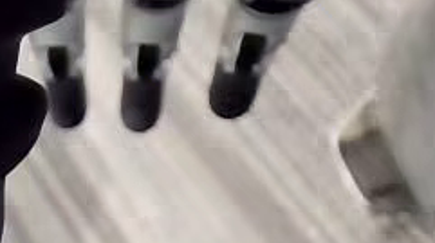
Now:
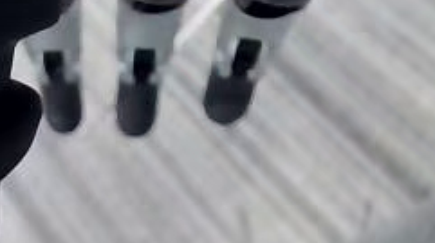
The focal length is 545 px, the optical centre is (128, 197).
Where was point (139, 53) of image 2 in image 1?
on the gripper
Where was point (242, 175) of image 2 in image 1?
out of view
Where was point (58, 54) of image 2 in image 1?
on the gripper
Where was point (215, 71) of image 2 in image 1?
on the gripper
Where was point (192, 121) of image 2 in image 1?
out of view
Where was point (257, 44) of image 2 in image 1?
on the gripper
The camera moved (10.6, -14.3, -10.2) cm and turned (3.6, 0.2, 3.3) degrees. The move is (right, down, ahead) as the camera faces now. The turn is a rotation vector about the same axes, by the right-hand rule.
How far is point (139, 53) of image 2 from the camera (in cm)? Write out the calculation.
Same point in image 1: it moves with the camera, so can't triangulate
Estimated depth ≈ 16.4 cm
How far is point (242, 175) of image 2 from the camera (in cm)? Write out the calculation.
Same point in image 1: out of view, so can't triangulate
Estimated depth ≈ 54.8 cm
